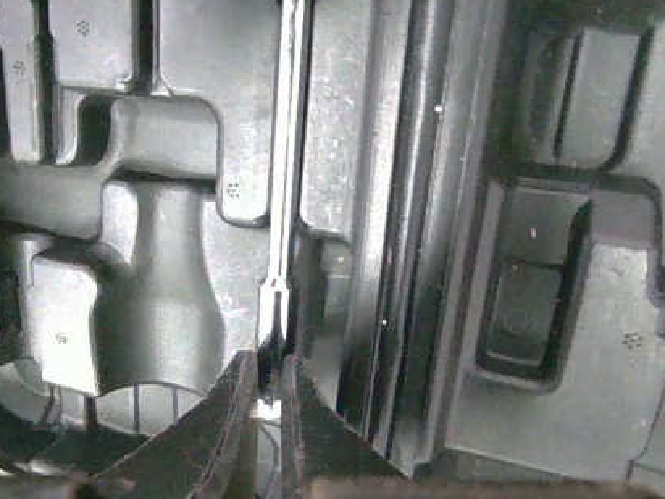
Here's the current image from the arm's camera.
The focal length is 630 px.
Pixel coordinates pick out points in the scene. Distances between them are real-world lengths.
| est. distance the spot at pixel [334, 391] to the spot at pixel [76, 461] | 8.7 cm |
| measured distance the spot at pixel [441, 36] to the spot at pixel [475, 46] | 0.7 cm |
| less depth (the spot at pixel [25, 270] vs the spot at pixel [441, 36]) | The spot at pixel [441, 36] |
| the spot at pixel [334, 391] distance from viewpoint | 14.9 cm |
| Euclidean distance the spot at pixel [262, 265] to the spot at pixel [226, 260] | 1.0 cm |
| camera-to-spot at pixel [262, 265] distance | 14.4 cm |
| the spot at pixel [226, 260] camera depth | 14.9 cm |
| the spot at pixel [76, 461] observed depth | 17.8 cm |
